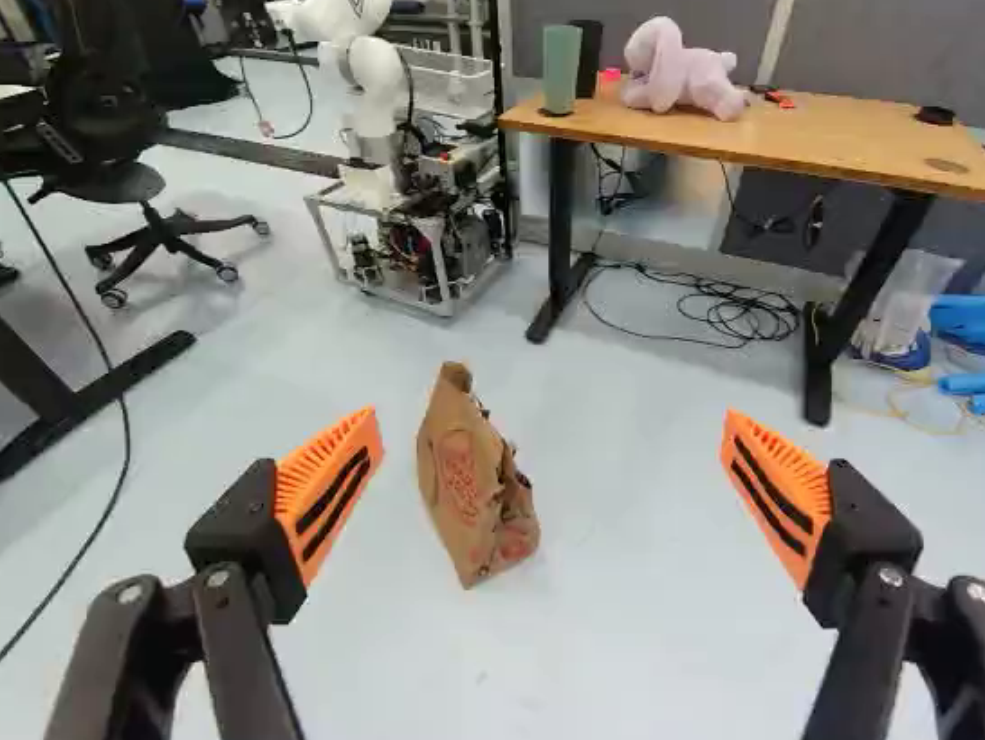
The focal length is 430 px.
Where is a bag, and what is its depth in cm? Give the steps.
Position in the image: (475, 488)
Edge pixels: (431, 395), (510, 565)
Apparent span = sqrt((510 - 431)^2 + (565 - 395)^2) = 187 px
Real span ≈ 39.1 cm
Depth = focal length * real span / apparent span = 430 * 39.1 / 187 = 89.9 cm
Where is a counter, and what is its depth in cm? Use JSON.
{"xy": [843, 156], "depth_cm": 86.4}
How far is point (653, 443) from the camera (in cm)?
116.7
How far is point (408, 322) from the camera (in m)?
1.532
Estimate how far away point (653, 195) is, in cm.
160.1
